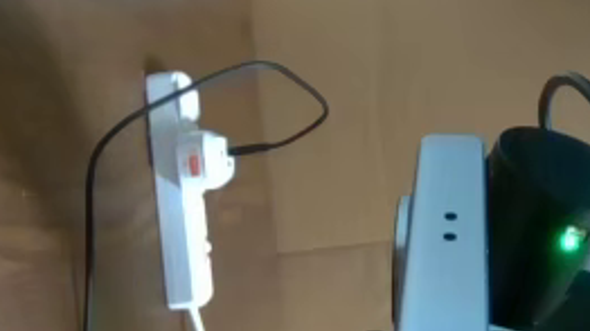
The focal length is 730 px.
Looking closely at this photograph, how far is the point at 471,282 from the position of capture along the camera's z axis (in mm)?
90

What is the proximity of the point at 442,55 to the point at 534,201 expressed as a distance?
824mm

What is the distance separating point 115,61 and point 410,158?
1.702 ft

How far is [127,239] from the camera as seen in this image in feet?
1.99

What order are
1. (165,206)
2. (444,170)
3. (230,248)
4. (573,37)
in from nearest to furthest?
(444,170) < (165,206) < (230,248) < (573,37)

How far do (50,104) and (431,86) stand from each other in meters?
0.62

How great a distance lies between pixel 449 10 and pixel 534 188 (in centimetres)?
83.7

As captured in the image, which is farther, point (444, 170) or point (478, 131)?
point (478, 131)

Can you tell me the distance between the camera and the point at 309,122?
1.07 m

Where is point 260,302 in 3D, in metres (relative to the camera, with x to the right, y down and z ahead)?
(-0.039, 0.172, 0.963)

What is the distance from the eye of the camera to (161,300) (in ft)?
2.17

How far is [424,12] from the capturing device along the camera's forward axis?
102.8 centimetres

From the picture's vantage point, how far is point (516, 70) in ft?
3.26

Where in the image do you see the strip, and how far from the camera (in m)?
[181, 217], 0.667 m

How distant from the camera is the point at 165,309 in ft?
2.19

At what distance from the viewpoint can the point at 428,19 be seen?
3.365ft

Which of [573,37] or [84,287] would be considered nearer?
[84,287]

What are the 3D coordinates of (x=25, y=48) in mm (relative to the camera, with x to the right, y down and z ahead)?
(-166, -75, 491)
